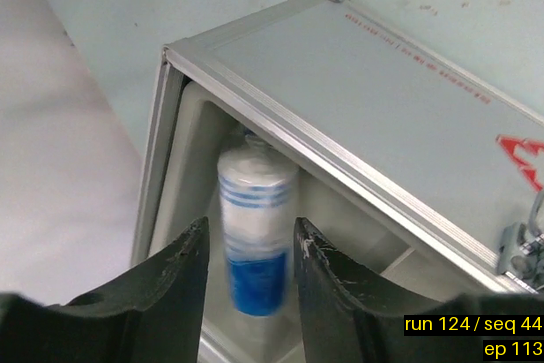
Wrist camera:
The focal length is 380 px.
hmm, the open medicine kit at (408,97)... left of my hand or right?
Right
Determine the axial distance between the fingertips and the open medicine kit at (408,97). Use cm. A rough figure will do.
3 centimeters
